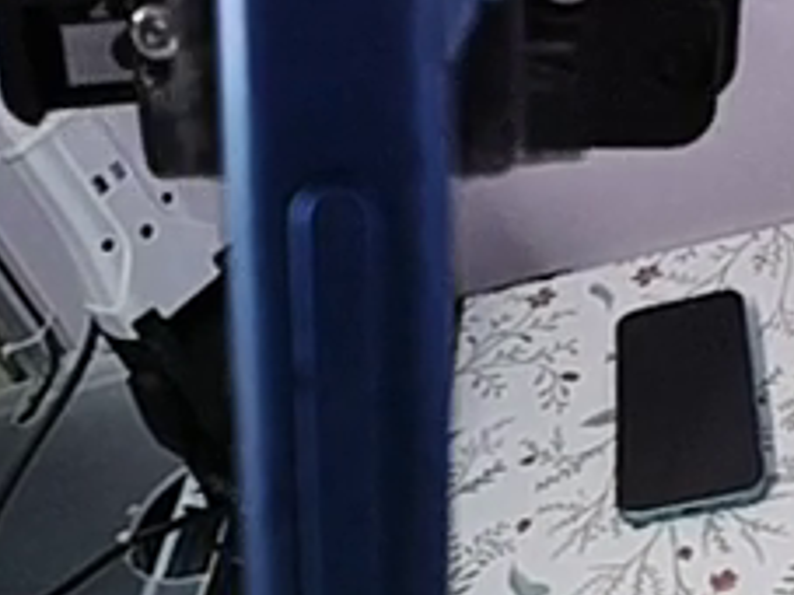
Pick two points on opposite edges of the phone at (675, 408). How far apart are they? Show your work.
Actual size ~ 7.0 cm
Edge pixels: (618, 415), (761, 399)
Size in the image = sqrt((761 - 618)**2 + (415 - 399)**2) = 144 px
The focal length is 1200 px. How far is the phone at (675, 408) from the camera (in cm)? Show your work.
Depth = focal length * actual size / size in the image = 1200 * 7.0 / 144 = 58.3 cm
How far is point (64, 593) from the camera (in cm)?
66.7
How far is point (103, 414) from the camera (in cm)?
79.6
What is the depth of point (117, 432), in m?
0.769
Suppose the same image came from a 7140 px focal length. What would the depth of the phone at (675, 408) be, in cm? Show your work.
Depth = focal length * actual size / size in the image = 7140 * 7.0 / 144 = 347.1 cm
